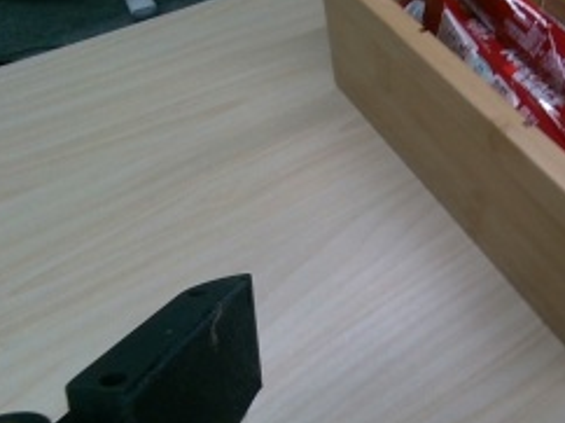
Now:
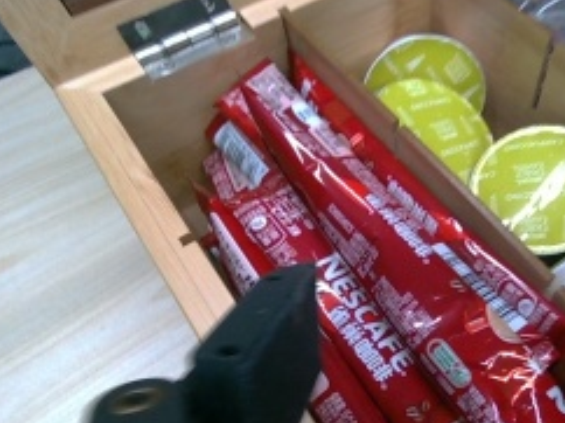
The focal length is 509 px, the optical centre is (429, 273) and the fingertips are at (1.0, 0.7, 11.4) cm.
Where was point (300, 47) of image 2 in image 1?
out of view
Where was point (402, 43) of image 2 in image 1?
out of view
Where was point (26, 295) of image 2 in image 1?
[251, 123]
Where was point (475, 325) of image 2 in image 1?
out of view
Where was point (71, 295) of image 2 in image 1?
[281, 124]
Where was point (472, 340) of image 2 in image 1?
out of view
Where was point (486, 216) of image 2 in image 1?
out of view
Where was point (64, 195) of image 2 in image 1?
[268, 67]
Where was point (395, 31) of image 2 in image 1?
out of view
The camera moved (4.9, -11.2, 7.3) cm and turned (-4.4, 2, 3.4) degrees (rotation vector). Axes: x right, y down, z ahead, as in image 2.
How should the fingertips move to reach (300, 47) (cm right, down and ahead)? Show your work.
In image 1: out of view, so can't triangulate
Depth ≈ 18.6 cm
Right of the camera = (x - centre x) · depth / focal length = (300 - 429) · 18.6 / 509 = -4.7 cm
Down from the camera = (y - centre y) · depth / focal length = (47 - 273) · 18.6 / 509 = -8.3 cm
Offset = (right, down, depth) - fingertips = (-4.7, -8.3, 18.6) - (1.0, 0.7, 11.4) = (-5.7, -9.0, 7.2) cm
Between the fingers? no
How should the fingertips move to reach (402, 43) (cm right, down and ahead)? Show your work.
In image 1: out of view, so can't triangulate
Depth ≈ 20.5 cm
Right of the camera = (x - centre x) · depth / focal length = (402 - 429) · 20.5 / 509 = -1.1 cm
Down from the camera = (y - centre y) · depth / focal length = (43 - 273) · 20.5 / 509 = -9.3 cm
Offset = (right, down, depth) - fingertips = (-1.1, -9.3, 20.5) - (1.0, 0.7, 11.4) = (-2.1, -10.0, 9.1) cm
Between the fingers? no
